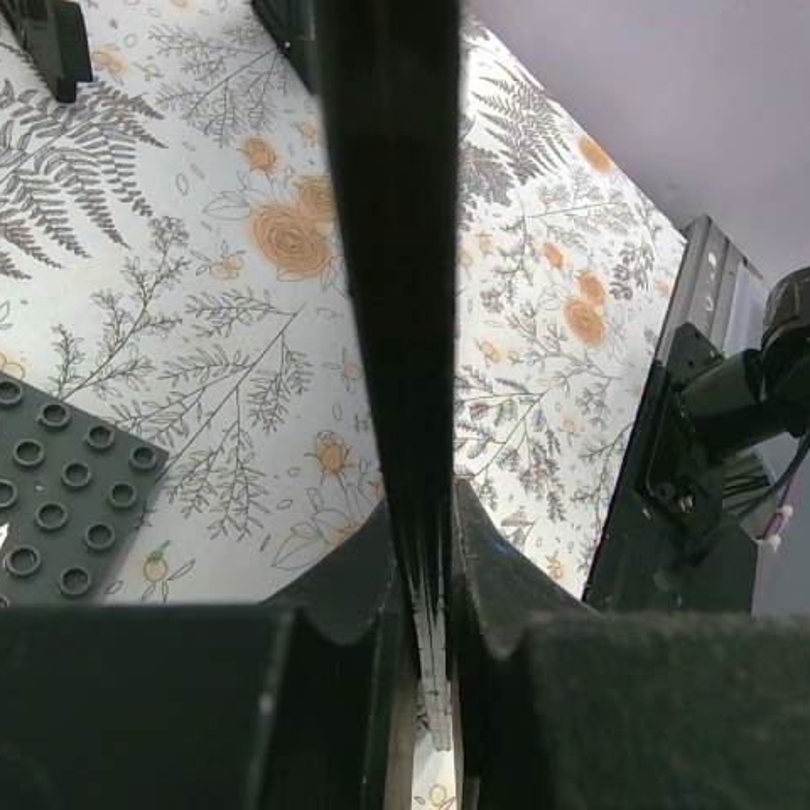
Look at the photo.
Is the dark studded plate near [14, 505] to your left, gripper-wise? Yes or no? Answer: yes
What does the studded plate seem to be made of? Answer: It seems to be made of plastic.
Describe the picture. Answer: A close view past dark gripper parts shows a white surface printed with grey ferns and orange flowers, with a grey studded plate at the left and black equipment at the right.
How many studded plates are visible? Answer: There is one studded plate in view.
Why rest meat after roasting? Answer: Resting helps the meat keep more of its juices when it is cut.
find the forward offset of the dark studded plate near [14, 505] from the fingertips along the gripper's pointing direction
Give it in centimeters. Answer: 2.8 centimetres
